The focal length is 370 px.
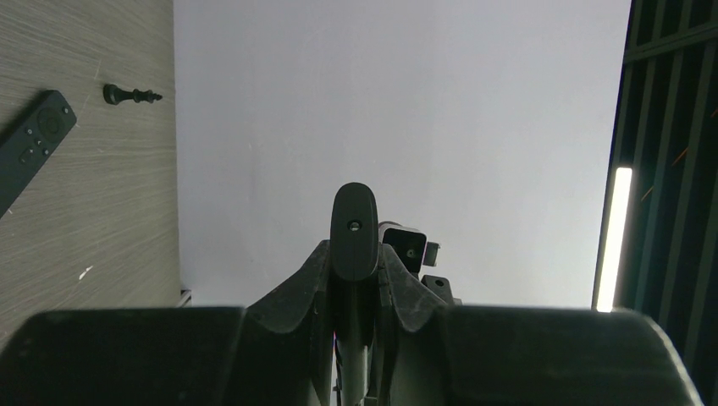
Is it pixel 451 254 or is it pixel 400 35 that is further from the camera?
pixel 451 254

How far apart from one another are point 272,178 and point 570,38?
2.231 feet

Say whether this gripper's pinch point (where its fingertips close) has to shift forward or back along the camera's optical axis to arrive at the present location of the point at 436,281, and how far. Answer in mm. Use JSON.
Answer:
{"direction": "forward", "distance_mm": 156}

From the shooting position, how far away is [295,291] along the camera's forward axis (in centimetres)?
9.1

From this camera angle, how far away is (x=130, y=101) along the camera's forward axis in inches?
20.09

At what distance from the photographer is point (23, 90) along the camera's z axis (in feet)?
1.071

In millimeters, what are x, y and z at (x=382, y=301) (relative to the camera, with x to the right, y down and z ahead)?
(5, 23, 86)

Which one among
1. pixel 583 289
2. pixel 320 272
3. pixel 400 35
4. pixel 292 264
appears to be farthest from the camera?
pixel 583 289

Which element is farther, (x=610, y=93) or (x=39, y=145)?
(x=610, y=93)

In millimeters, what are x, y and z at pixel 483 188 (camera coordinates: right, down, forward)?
(267, -34, 787)

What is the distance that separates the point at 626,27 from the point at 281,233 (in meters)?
0.845

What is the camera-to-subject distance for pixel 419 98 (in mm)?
740

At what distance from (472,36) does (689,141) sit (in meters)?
1.710

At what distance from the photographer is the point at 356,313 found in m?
0.109

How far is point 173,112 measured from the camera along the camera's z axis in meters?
0.668

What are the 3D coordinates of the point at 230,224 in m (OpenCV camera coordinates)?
(-0.259, 0.042, 0.738)

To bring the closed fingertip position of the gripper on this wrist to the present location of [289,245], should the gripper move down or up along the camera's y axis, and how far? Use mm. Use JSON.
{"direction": "down", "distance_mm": 69}

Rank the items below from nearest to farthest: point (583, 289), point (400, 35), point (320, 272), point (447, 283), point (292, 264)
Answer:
point (320, 272) < point (447, 283) < point (400, 35) < point (292, 264) < point (583, 289)

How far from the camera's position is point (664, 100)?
193.4 centimetres

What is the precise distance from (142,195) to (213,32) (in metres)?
0.334

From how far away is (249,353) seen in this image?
4.0 centimetres

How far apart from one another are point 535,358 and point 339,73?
0.736m

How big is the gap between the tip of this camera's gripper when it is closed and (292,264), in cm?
64.5

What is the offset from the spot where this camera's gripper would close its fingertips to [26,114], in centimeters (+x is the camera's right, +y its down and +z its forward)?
(-29.5, -9.8, 17.5)

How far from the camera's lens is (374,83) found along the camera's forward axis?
2.378ft

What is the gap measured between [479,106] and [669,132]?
1.692 meters

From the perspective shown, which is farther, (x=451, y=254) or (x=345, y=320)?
(x=451, y=254)
